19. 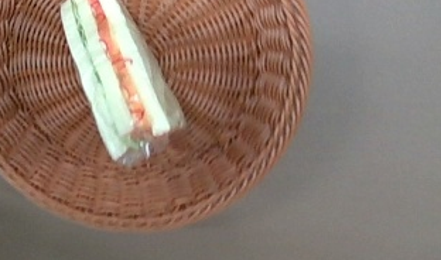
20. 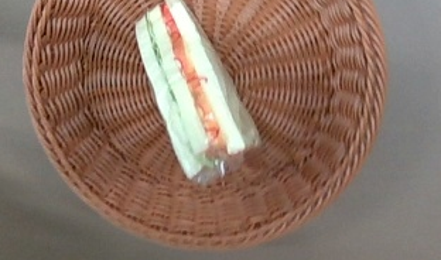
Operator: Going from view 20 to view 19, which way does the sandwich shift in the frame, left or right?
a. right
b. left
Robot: b.
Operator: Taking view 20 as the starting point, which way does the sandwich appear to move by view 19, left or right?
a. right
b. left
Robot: b.
